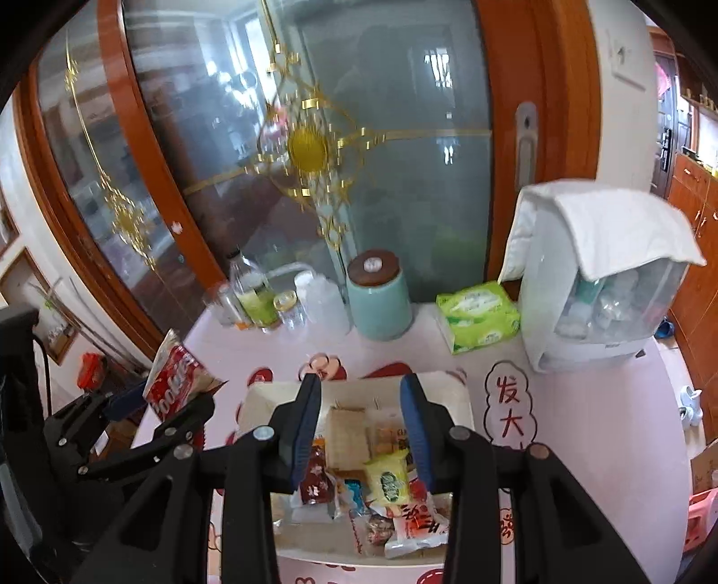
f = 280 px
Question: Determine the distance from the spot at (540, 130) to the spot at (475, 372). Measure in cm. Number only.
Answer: 41

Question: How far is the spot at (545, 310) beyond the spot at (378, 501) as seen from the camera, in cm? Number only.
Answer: 5

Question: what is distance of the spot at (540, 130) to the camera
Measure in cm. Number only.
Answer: 28

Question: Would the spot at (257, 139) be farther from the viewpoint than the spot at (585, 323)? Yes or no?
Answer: Yes.

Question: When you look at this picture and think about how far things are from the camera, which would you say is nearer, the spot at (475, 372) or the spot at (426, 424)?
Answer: spot at (426, 424)

